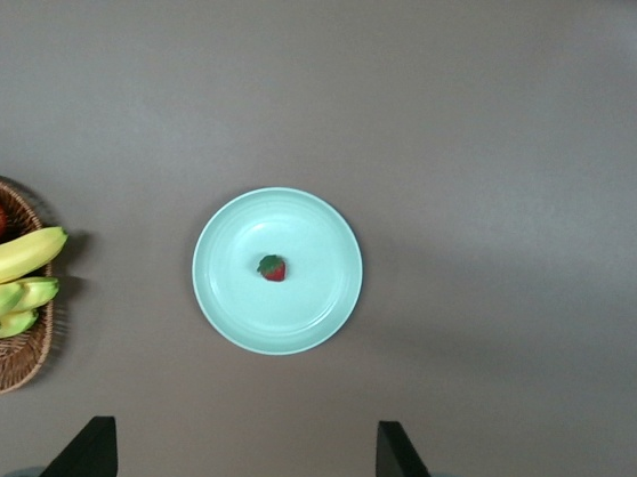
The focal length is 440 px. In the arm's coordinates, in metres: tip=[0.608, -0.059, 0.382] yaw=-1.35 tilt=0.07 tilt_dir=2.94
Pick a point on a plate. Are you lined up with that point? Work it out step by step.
Plate: at (288, 316)
Going straight down, the gripper lands at: (275, 282)
Gap right in the image ≈ 0.014 m
Gap up in the image ≈ -0.042 m
Image right, in the arm's axes = (cos(yaw), sin(yaw)) = (cos(-1.35), sin(-1.35)) = (0.219, -0.976)
Image up, in the arm's axes = (-sin(yaw), cos(yaw)) = (0.976, 0.219)
Move = gap right · image right + gap up · image up = 0.014 · (0.219, -0.976) + (-0.042) · (0.976, 0.219) = (-0.038, -0.023) m
Target = tip + move = (0.608, -0.059) + (-0.038, -0.023) = (0.570, -0.082) m
Length of the move = √((-0.038)² + (-0.023)²) = 0.044 m
Lined up (within 0.02 m)? 0.044 ≥ 0.02, so no
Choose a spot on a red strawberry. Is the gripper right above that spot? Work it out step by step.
Red strawberry: at (273, 267)
Going straight down, the gripper lands at: (275, 282)
Gap right in the image ≈ -0.002 m
Gap up in the image ≈ 0.022 m
Image right, in the arm's axes = (cos(yaw), sin(yaw)) = (cos(-1.35), sin(-1.35)) = (0.219, -0.976)
Image up, in the arm's axes = (-sin(yaw), cos(yaw)) = (0.976, 0.219)
Move = gap right · image right + gap up · image up = -0.002 · (0.219, -0.976) + 0.022 · (0.976, 0.219) = (0.021, 0.007) m
Target = tip + move = (0.608, -0.059) + (0.021, 0.007) = (0.629, -0.052) m
Length of the move = √(0.021² + 0.007²) = 0.022 m
Lined up (within 0.02 m)? 0.022 ≥ 0.02, so no
